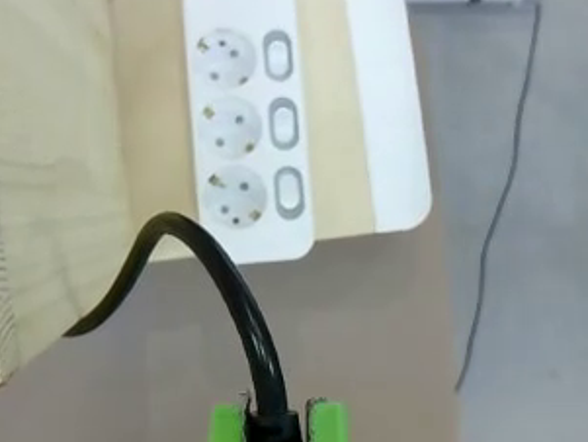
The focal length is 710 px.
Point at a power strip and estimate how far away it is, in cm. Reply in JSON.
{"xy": [243, 44], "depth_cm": 41.3}
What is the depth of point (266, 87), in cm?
41.4
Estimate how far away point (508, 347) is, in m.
1.478
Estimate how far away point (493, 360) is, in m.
1.479
